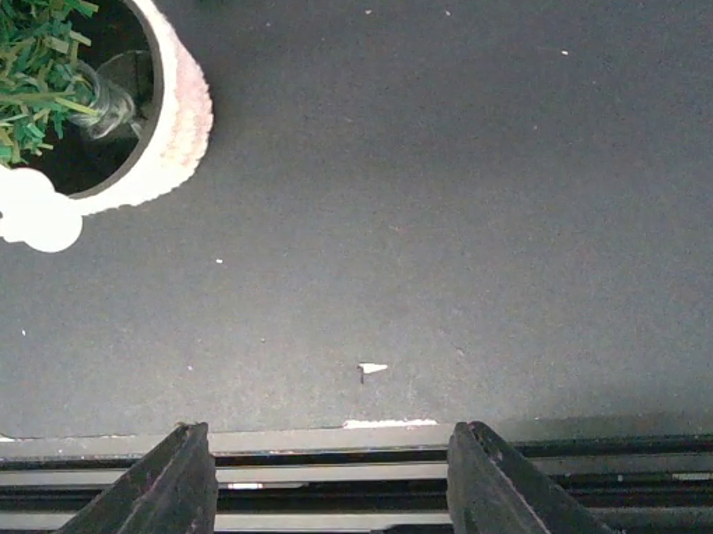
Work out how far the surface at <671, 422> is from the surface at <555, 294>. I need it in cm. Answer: 7.7 cm
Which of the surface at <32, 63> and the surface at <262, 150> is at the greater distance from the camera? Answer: the surface at <262, 150>
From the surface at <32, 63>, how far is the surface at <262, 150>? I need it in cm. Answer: 11.9 cm
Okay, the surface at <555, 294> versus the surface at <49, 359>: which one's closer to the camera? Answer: the surface at <555, 294>
